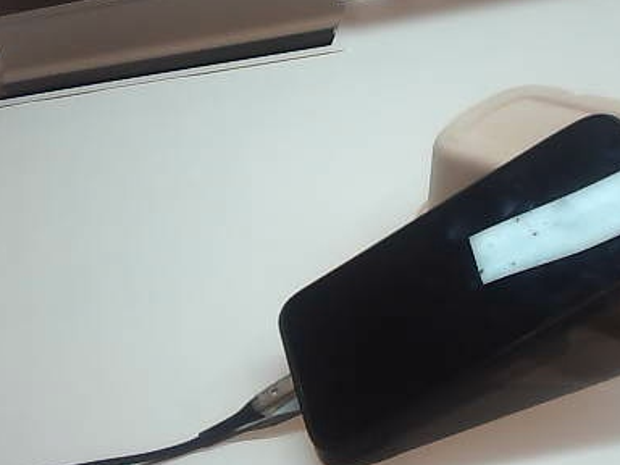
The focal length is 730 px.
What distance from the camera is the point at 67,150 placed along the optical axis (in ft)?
1.936

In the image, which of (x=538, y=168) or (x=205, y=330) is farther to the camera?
(x=205, y=330)

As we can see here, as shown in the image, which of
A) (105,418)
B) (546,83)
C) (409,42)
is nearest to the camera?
(105,418)

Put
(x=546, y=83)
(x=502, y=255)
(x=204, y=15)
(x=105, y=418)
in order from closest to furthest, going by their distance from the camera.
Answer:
1. (x=502, y=255)
2. (x=105, y=418)
3. (x=546, y=83)
4. (x=204, y=15)

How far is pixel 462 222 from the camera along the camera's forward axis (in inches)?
11.26

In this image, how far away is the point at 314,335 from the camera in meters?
0.293

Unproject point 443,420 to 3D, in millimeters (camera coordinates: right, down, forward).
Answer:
(50, 70, 270)

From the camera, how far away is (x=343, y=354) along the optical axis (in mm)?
280

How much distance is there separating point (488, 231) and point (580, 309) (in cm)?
5.0

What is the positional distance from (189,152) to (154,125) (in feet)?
0.247

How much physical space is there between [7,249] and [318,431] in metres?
0.289

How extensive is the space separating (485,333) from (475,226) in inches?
1.88

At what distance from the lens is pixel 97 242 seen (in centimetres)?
45.5

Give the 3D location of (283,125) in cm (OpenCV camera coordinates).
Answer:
(-1.9, -7.7, 53.2)

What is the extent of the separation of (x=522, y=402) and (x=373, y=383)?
0.186 feet

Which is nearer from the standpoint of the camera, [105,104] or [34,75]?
[105,104]

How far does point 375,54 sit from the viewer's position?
605 mm

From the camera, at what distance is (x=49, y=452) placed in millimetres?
315

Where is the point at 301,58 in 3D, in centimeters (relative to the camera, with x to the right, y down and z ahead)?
(-0.7, -15.0, 64.0)

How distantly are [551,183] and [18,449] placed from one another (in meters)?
0.244

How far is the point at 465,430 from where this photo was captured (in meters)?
0.264

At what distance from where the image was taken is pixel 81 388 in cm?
34.5
